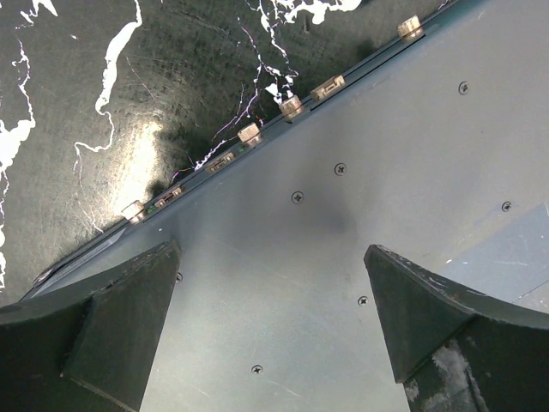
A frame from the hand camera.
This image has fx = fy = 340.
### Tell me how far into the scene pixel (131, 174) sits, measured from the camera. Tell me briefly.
Depth: 18.3cm.

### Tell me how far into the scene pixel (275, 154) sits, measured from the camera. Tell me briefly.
Depth: 14.7cm.

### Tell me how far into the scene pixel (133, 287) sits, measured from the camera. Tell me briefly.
Depth: 10.4cm.

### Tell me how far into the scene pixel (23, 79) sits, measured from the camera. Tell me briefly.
Depth: 16.2cm.

